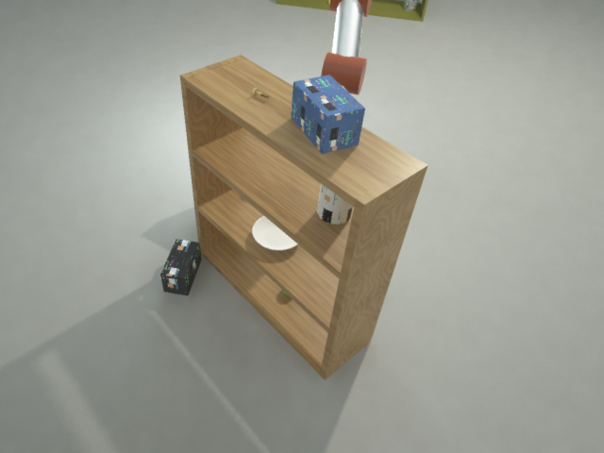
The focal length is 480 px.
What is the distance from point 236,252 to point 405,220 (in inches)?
23.10

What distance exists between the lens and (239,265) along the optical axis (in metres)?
1.29

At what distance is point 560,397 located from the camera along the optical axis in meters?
1.11

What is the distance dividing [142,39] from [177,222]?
4.272 ft

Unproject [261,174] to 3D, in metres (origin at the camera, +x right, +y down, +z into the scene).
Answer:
(-0.086, -0.112, 1.024)

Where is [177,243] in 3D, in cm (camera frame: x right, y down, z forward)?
(-32.9, 4.4, 125.3)

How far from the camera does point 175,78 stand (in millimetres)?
2018

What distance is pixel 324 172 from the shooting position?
765 mm

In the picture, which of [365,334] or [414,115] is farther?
[414,115]

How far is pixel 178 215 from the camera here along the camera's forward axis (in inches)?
56.27

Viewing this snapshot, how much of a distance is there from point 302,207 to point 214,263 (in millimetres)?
425

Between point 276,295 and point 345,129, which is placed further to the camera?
point 276,295

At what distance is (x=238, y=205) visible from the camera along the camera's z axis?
120.3cm

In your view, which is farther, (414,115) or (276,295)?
(414,115)

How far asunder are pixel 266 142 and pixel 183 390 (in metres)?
0.58

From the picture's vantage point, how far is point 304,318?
1183mm

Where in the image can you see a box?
[181,267]

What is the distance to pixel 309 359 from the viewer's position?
110.4 cm
